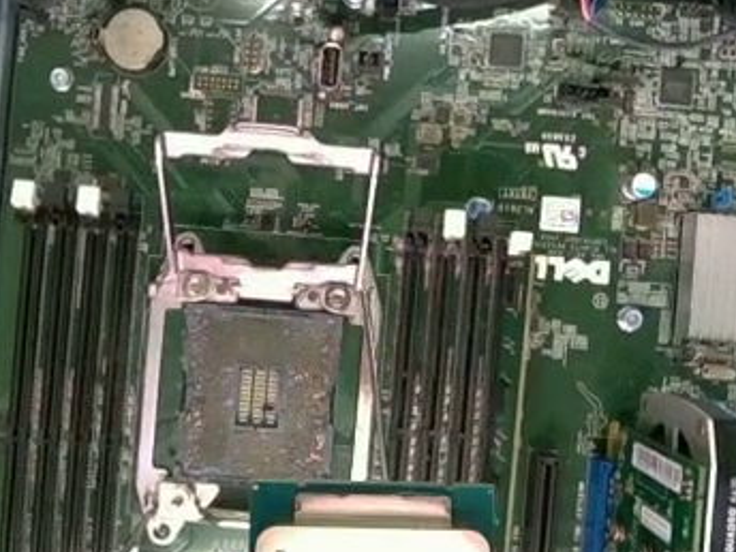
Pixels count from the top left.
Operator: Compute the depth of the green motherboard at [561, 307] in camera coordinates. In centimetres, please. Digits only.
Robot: 28.6
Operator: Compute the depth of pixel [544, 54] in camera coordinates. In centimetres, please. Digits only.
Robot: 28.4
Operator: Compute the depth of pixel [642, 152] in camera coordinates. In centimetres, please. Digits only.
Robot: 28.6
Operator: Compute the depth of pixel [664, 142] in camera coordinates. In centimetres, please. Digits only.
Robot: 28.7
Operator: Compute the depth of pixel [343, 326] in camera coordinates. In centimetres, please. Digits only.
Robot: 27.8
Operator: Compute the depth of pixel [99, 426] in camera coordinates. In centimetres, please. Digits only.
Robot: 27.6
